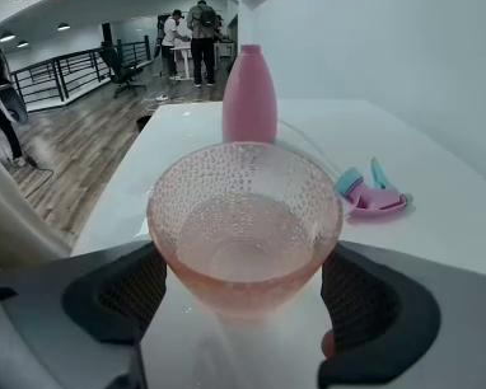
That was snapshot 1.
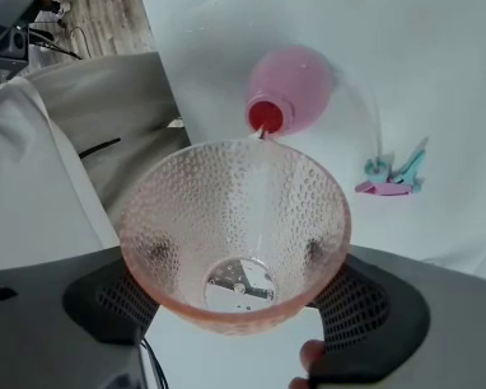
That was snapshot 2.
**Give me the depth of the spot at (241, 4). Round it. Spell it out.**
Sixteen centimetres.

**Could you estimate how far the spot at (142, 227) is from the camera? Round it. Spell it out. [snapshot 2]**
Seven centimetres.

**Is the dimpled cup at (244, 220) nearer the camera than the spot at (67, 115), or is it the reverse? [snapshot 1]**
The dimpled cup at (244, 220).

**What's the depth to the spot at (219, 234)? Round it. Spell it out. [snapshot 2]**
Eleven centimetres.

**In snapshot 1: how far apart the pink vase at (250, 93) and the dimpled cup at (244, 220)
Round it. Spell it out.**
Eighteen centimetres.

